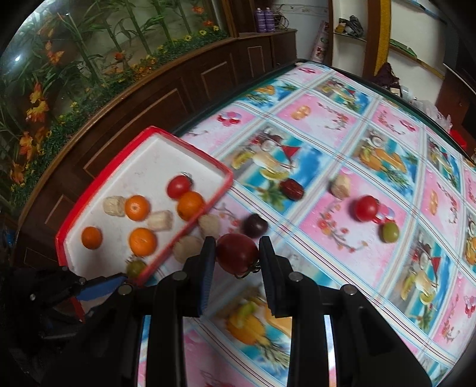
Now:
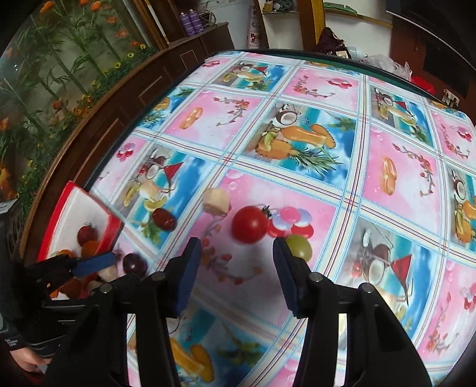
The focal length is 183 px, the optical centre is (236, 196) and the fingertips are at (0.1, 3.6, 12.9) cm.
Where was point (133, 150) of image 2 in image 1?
[240, 120]
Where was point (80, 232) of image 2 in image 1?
[174, 180]
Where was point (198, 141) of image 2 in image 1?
[311, 134]
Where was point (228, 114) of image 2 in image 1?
[333, 122]
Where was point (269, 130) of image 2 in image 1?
[366, 146]
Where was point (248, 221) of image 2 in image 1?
[368, 205]
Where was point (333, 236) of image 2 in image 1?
[405, 230]
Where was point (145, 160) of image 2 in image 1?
[257, 133]
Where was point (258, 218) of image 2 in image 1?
[374, 206]
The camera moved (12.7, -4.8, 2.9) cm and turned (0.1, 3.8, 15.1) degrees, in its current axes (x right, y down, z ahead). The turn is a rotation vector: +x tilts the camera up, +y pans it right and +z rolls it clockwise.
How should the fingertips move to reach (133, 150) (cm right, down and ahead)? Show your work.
In image 1: (240, 120)
Lens distortion: too large to triangulate
Depth by eye ≈ 27.0 cm
Right of the camera ≈ -17.5 cm
Down from the camera ≈ -7.8 cm
From the fingertips = (right, down, depth) − fingertips = (-17.5, -7.8, 27.0) − (0.1, 3.6, 12.9) = (-17.6, -11.4, 14.1) cm
Would the fingertips close on that exact spot? no
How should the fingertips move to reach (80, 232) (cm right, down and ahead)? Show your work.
In image 1: (174, 180)
Lens distortion: too large to triangulate
Depth by eye ≈ 18.4 cm
Right of the camera ≈ -21.8 cm
Down from the camera ≈ 5.0 cm
From the fingertips = (right, down, depth) − fingertips = (-21.8, 5.0, 18.4) − (0.1, 3.6, 12.9) = (-21.9, 1.4, 5.5) cm
Would the fingertips close on that exact spot? no
